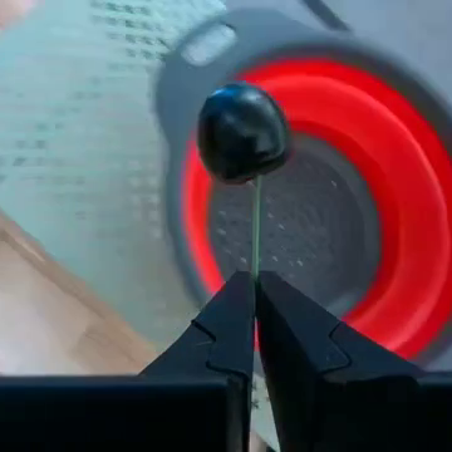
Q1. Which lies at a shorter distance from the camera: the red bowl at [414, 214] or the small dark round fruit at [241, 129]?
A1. The small dark round fruit

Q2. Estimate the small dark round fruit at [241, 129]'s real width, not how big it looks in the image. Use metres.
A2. Roughly 0.023 metres

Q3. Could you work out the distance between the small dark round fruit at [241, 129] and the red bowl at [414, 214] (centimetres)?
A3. Roughly 21.7 centimetres

